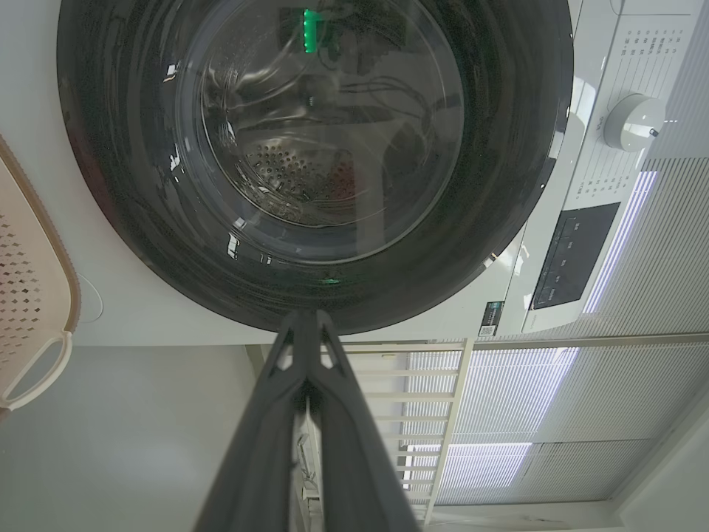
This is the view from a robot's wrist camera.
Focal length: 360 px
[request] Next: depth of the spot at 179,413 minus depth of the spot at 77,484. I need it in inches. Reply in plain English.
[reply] Estimated 16.6 inches.
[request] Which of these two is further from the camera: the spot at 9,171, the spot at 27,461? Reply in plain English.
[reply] Probably the spot at 27,461.
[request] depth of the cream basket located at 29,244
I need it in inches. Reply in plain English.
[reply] The cream basket located at 29,244 sits about 15.5 inches away.
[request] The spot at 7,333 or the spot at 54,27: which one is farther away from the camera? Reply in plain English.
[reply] The spot at 7,333 is farther.
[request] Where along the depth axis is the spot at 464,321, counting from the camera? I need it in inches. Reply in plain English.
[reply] I'd estimate 21.4 inches.
